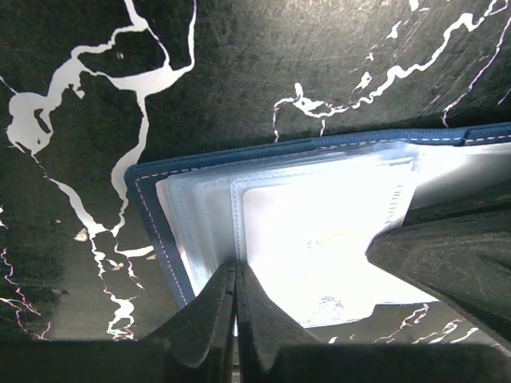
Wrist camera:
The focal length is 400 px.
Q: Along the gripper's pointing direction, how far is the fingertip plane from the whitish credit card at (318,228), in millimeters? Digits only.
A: 6
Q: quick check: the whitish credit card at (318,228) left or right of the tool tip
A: right
